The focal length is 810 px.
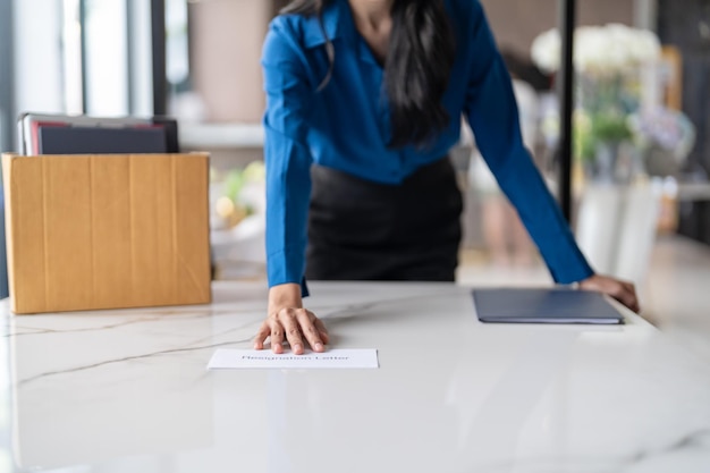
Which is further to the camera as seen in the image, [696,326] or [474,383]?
[696,326]

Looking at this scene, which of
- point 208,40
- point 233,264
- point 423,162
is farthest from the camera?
point 208,40

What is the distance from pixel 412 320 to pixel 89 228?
0.48 m

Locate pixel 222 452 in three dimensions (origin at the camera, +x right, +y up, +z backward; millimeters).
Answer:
(-101, -165, -620)

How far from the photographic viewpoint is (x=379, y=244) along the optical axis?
5.46ft

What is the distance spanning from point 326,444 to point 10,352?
1.57 feet

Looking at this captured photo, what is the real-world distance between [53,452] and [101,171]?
617mm

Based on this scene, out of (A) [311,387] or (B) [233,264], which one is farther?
(B) [233,264]

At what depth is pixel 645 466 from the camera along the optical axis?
59cm

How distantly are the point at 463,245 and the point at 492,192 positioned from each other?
27cm

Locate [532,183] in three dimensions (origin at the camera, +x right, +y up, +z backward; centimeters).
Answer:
(30, 9, -138)

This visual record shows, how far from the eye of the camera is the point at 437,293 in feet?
4.24

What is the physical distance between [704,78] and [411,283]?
4.15 metres

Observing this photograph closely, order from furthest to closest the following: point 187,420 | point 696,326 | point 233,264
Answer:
point 696,326
point 233,264
point 187,420

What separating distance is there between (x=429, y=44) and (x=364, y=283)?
1.36ft

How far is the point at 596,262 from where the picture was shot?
10.5 ft

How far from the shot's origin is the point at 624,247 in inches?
124

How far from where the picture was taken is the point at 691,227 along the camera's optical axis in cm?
495

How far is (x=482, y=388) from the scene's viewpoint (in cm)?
78

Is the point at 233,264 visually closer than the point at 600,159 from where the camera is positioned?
Yes

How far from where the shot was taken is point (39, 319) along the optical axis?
1.12 m

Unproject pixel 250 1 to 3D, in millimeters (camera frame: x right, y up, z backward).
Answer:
(-400, 895, -3096)

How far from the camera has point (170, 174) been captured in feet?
3.92
